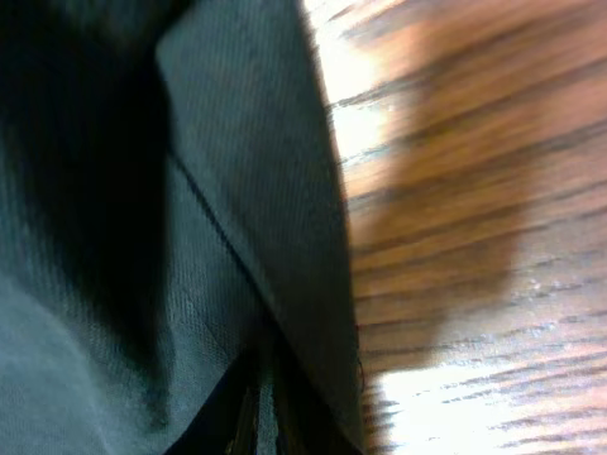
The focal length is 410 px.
What's the depth of point x=457, y=233 in this frame? Measure in cm. -> 7.7
How much distance lies between point x=348, y=218 and point x=39, y=296, point to point? Measure in cm. -> 7.0
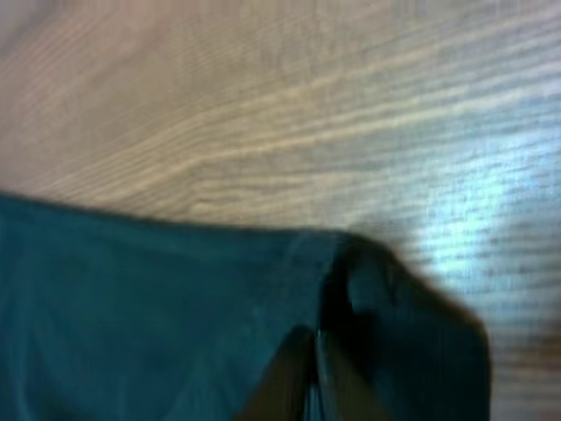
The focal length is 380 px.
What's the depth of point x=307, y=33 in this frame? Measure in cm. -> 15.7
How much distance lies between point x=307, y=33 and point x=415, y=268, point to point? Measure in cm. -> 10.5
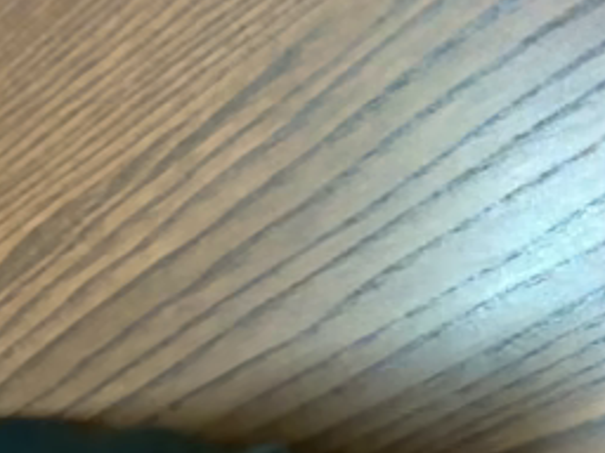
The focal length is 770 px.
What's the depth of point x=268, y=423 in this frame? Measure in cm. -> 21.4
How much distance lies between point x=114, y=57 and point x=60, y=399, point to point? Measure in cm. -> 11.2
